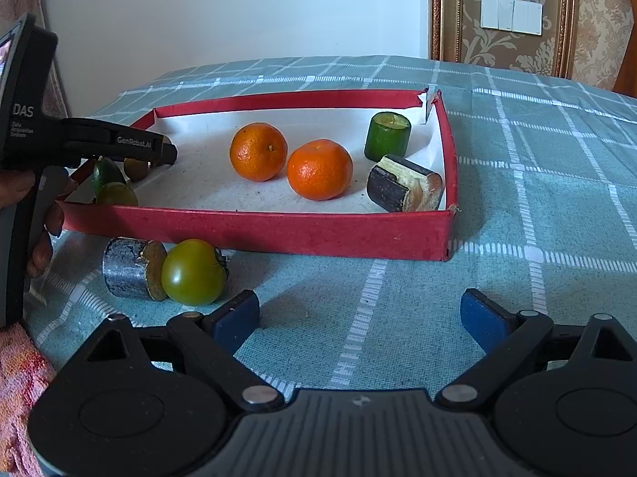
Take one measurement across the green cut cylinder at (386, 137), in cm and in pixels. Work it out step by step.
Actual size ≈ 3.2 cm
Edge pixels: (368, 133), (408, 142)
Apparent size = √((408 - 368)² + (142 - 133)²) = 41 px
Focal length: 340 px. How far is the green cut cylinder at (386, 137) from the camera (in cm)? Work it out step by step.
Depth = focal length · actual size / apparent size = 340 · 3.2 / 41 = 26.5 cm
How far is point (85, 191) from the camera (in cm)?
23.9
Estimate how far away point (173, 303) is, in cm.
16.2
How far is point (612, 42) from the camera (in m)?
0.736
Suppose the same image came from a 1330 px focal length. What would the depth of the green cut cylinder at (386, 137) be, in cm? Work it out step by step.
Depth = focal length · actual size / apparent size = 1330 · 3.2 / 41 = 103.8 cm
